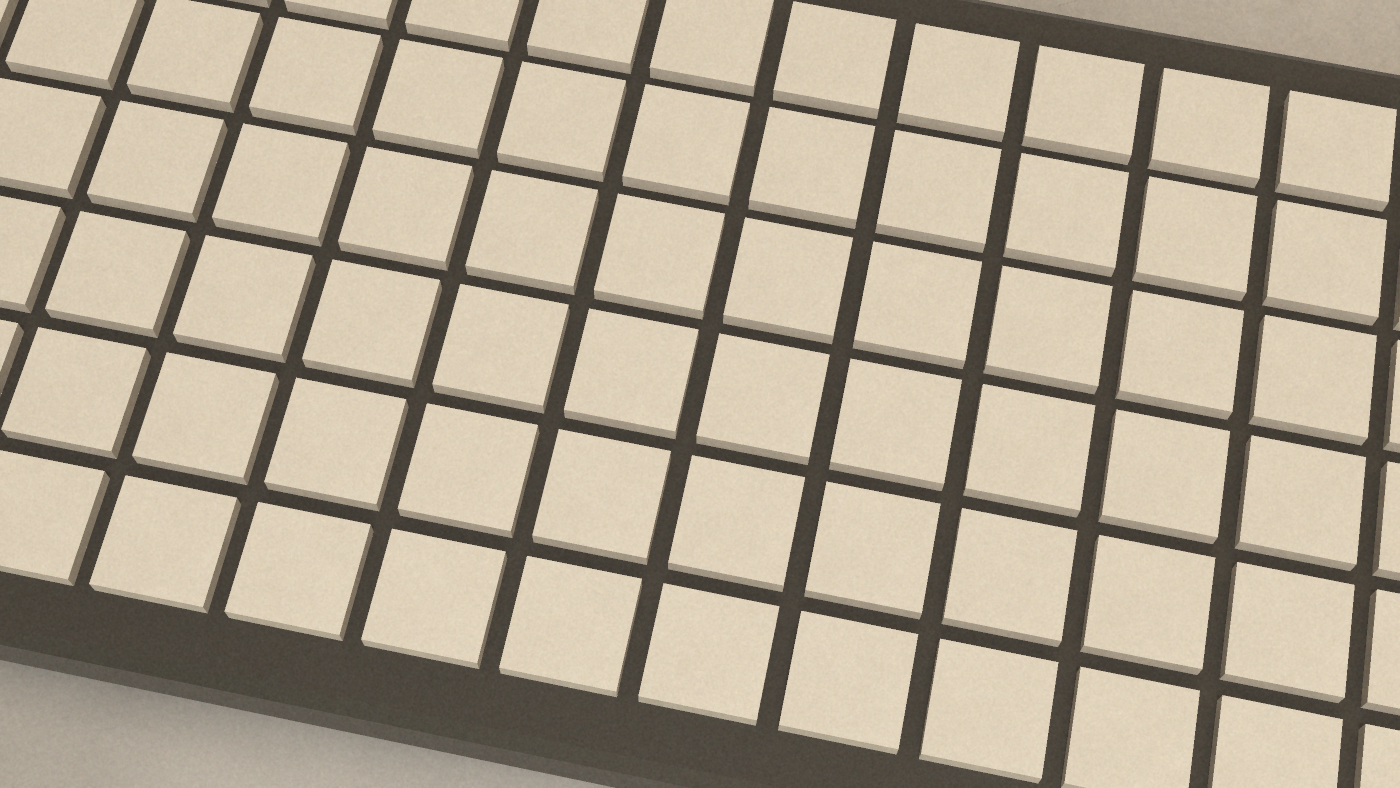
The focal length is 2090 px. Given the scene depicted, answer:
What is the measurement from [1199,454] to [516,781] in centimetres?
10.5

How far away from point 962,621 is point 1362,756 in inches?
2.16

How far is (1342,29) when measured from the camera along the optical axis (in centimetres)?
33.9

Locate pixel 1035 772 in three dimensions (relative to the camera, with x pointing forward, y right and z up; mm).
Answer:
(274, 44, -50)

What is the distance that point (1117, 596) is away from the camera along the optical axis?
28.4cm

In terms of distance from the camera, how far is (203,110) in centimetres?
31.5

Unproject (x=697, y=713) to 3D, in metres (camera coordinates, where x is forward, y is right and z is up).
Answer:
(0.280, 0.000, -0.043)

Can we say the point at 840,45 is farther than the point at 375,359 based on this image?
Yes

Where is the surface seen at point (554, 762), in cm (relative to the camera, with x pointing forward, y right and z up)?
(28.1, -2.0, -4.9)

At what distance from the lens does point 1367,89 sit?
1.044ft

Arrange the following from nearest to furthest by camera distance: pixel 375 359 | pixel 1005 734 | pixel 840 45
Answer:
pixel 1005 734
pixel 375 359
pixel 840 45

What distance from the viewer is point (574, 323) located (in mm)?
302

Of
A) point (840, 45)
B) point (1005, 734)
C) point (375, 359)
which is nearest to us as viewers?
point (1005, 734)

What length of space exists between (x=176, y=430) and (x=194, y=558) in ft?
0.063

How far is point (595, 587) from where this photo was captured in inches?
11.16

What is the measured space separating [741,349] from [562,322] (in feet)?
0.085

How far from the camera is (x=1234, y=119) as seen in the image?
0.313m

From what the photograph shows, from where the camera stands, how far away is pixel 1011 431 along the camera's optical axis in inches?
11.53

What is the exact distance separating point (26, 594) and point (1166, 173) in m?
0.174

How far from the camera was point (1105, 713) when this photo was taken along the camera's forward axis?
0.277 metres

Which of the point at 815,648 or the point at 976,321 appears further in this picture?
the point at 976,321

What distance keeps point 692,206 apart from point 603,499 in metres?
0.049
